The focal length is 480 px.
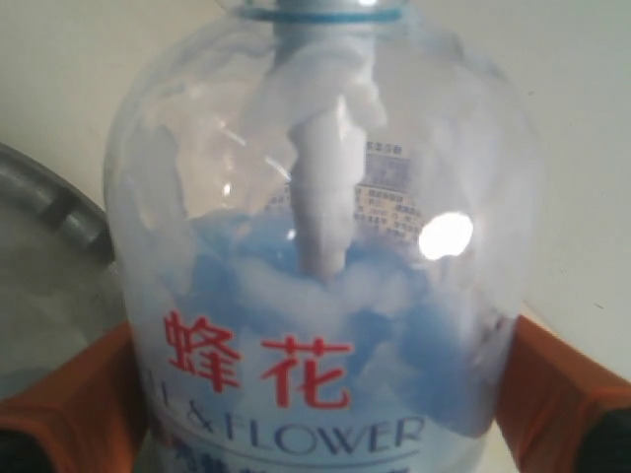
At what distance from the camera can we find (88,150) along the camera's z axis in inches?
10.98

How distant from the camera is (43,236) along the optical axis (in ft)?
0.744

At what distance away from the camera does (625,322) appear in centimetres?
38.3

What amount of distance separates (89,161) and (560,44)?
1.005 ft

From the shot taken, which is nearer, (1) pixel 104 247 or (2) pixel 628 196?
(1) pixel 104 247

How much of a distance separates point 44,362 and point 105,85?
0.189m

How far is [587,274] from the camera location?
1.258 feet

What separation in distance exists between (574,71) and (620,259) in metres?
0.145

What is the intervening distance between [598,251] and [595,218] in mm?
28

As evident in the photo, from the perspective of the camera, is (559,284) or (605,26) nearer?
(605,26)

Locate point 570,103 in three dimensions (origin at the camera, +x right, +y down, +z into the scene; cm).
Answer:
(17.7, -7.9, 33.8)

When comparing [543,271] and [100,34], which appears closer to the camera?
[100,34]

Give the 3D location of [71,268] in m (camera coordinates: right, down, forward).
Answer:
(-0.111, 0.023, 0.225)

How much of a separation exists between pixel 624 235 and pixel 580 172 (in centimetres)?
5.6

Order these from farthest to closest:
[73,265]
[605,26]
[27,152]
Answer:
[605,26]
[27,152]
[73,265]

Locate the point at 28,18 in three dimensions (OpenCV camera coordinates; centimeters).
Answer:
(-18.4, -12.9, 31.6)

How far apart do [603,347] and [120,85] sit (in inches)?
16.57

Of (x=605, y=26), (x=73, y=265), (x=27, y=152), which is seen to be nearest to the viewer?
(x=73, y=265)

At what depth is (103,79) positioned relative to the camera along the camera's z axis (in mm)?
320

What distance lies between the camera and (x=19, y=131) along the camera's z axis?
0.262 metres

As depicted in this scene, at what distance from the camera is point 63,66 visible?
0.308 meters

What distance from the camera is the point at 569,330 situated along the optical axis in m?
0.411

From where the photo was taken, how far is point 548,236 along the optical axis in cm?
38.7
